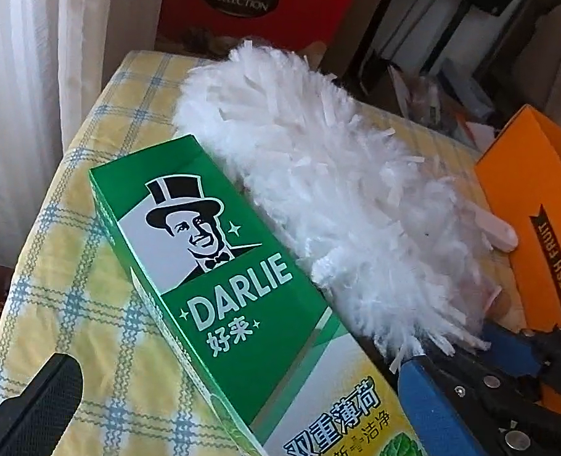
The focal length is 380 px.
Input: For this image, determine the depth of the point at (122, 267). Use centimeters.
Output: 17.5 centimeters
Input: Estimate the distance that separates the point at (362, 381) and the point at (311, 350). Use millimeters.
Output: 24 millimeters
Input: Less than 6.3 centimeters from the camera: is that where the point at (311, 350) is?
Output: nope
